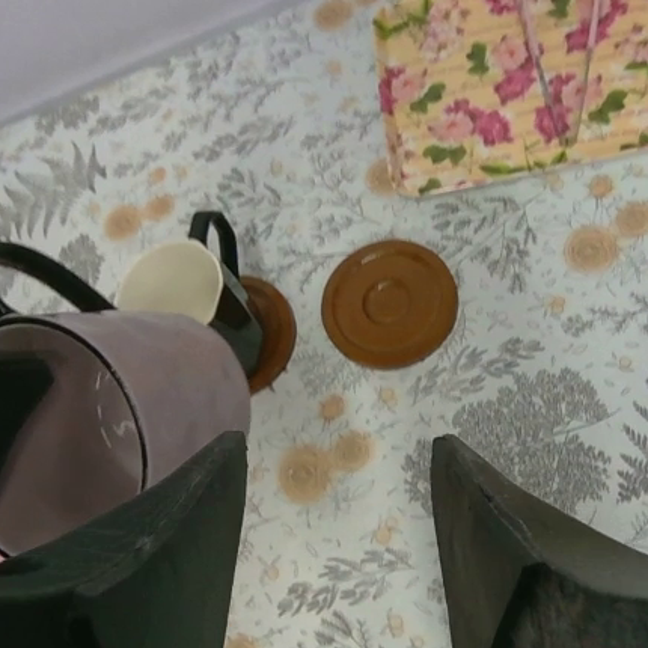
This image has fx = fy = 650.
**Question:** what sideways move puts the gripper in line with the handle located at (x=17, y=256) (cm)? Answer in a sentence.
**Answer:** With respect to the gripper tips, the lateral displacement of the handle located at (x=17, y=256) is 12.2 centimetres to the left.

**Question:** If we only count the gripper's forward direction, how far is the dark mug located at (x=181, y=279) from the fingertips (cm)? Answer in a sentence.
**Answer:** Counting only the direction the gripper points, the dark mug located at (x=181, y=279) is ahead of the jaw tips by 25.9 centimetres.

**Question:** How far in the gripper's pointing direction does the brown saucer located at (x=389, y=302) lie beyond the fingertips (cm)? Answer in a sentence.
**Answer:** In the pointing direction, the distance still to close between the jaws and the brown saucer located at (x=389, y=302) is 29.5 centimetres.

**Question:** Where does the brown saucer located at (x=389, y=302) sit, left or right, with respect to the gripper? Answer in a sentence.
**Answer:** In the photo, the brown saucer located at (x=389, y=302) is found to the right of the gripper.

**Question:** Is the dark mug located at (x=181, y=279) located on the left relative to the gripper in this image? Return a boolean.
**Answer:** true

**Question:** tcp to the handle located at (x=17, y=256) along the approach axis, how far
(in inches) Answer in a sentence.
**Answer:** The handle located at (x=17, y=256) lies ahead of the gripper tips, along the gripper axis, by 4.3 inches.

